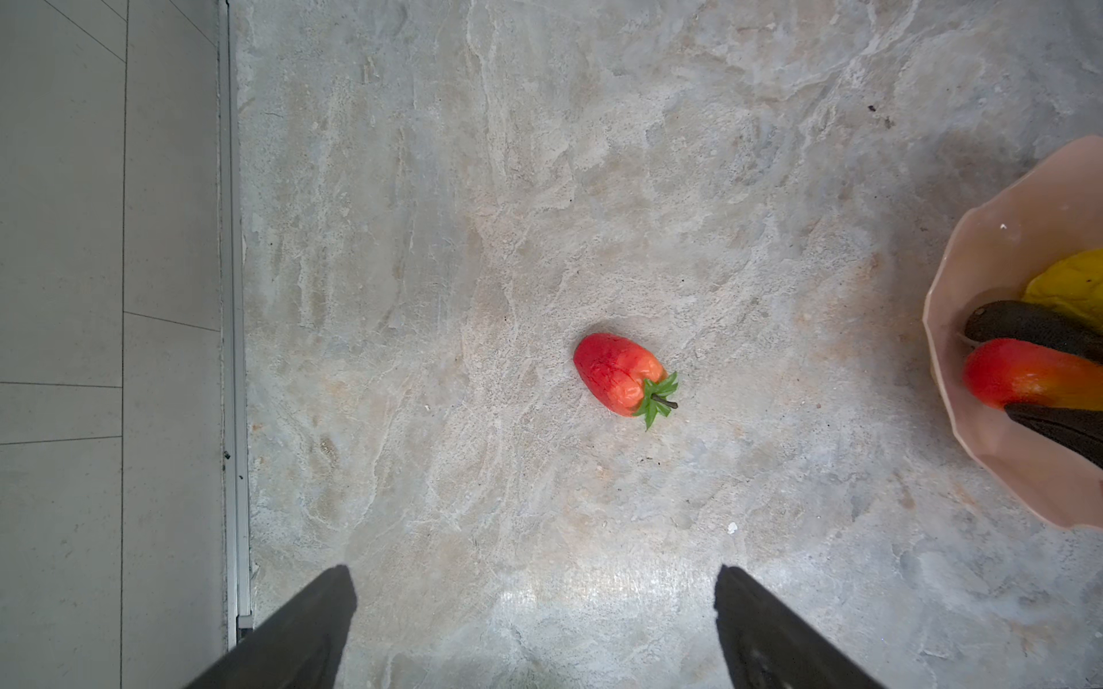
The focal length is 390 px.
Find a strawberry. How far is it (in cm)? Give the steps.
Pixel: (622, 371)
Endpoints: (580, 341), (669, 412)
Apparent size = √((669 - 580)² + (412 - 341)²) = 114 px
Physical size ≈ 8.9 cm
Depth = focal length × physical size / apparent size = 390 × 8.9 / 114 = 30.4 cm
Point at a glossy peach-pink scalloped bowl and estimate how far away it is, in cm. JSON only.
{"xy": [978, 281], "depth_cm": 30.0}
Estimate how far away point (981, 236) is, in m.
0.292
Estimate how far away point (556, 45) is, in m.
0.352
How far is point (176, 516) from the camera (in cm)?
34.6
